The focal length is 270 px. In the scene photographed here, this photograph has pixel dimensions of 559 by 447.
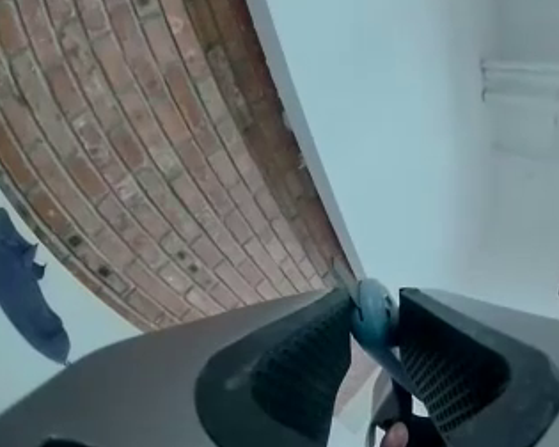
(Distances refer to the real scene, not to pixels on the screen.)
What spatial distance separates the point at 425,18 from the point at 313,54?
586 mm

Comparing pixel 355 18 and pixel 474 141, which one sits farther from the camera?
pixel 474 141

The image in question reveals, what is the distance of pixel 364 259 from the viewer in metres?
1.061

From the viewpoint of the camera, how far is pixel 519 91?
3.289ft

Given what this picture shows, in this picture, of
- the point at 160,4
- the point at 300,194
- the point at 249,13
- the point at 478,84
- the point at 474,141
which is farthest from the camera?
the point at 474,141

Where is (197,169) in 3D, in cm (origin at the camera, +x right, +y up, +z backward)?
(-21.3, 13.2, -70.6)

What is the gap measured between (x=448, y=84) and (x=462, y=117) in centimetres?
29.5

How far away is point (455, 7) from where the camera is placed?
2.547 feet

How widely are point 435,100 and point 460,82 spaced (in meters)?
0.293

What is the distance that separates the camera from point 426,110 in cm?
93.2

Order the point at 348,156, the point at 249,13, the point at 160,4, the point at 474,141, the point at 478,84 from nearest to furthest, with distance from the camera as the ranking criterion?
the point at 160,4, the point at 249,13, the point at 348,156, the point at 478,84, the point at 474,141

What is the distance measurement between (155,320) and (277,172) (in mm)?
566

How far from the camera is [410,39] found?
72.3cm

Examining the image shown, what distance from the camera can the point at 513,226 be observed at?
6.547 ft

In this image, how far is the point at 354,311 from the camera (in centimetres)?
10.8

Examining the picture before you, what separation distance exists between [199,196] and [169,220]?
0.100 m

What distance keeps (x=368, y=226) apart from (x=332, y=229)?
0.504 ft

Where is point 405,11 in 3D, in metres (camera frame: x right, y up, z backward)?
(0.387, 0.721, -0.656)

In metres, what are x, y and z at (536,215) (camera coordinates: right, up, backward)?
(2.257, -0.051, -1.707)

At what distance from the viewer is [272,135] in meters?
0.776

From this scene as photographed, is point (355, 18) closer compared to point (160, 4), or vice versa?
point (160, 4)

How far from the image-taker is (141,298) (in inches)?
29.86

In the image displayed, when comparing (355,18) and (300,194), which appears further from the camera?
(300,194)
